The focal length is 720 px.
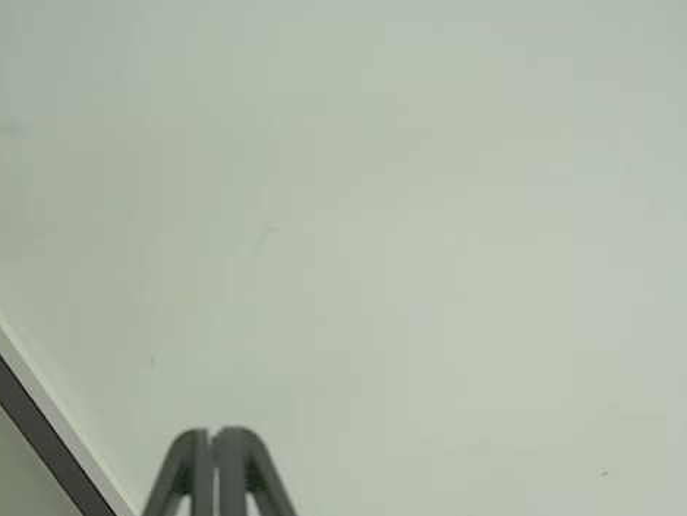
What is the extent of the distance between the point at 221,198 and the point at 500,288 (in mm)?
284

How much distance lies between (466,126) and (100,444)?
0.522 metres

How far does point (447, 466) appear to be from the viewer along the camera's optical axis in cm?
81.5

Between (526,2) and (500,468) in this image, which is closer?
(526,2)

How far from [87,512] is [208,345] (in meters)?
0.291

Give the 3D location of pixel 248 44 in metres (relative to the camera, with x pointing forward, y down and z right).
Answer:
(0.661, -0.184, -0.085)

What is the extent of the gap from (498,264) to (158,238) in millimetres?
332

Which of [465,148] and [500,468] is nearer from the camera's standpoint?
[465,148]

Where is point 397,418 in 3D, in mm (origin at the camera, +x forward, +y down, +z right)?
(792, 175, 60)

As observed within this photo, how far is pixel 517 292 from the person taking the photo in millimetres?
747

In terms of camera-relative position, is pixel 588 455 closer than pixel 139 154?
No

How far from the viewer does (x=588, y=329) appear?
763 mm

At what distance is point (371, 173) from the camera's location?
703mm

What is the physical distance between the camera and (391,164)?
2.301 ft

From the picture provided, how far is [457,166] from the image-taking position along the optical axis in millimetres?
704

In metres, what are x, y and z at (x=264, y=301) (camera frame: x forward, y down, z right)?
(0.742, 0.043, -0.081)

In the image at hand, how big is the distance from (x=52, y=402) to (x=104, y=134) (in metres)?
0.312

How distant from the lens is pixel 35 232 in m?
0.708

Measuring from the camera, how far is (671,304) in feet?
2.475

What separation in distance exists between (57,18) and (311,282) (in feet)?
1.110

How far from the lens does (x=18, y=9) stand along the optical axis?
64.0 cm
